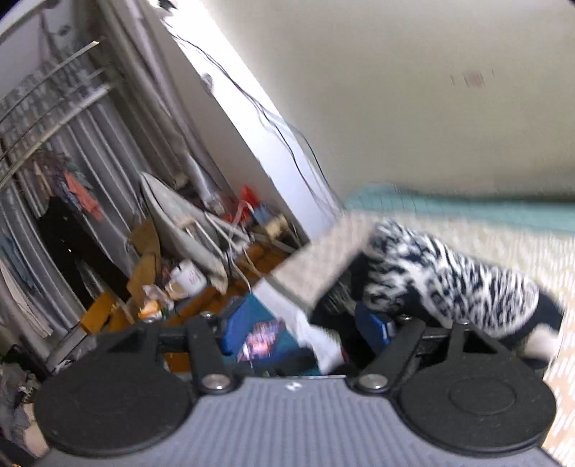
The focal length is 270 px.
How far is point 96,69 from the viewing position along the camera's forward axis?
1418 mm

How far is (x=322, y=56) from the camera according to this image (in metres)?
0.48

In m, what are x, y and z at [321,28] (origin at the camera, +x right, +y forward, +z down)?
(0.052, 0.426, -0.442)

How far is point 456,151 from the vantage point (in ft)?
1.35

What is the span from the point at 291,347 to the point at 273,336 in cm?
5.1

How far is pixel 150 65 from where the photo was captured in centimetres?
75.2

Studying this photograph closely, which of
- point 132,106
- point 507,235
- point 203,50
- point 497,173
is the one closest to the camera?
point 507,235

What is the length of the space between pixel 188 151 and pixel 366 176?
75.5 cm

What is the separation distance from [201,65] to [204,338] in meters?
0.83

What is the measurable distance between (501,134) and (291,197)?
604mm

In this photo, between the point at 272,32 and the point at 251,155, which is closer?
the point at 272,32

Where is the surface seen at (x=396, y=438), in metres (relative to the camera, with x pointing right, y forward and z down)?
(0.019, 0.038, 0.037)

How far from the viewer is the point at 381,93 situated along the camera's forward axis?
1.499ft

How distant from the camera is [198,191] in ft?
3.62

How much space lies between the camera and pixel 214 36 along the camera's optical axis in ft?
2.09

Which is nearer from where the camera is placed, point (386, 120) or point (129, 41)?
point (386, 120)

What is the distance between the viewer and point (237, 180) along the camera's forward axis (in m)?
0.96

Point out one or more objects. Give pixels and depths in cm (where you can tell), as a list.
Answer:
- garment [449, 283]
- cluttered low table [201, 280]: 77.9 cm
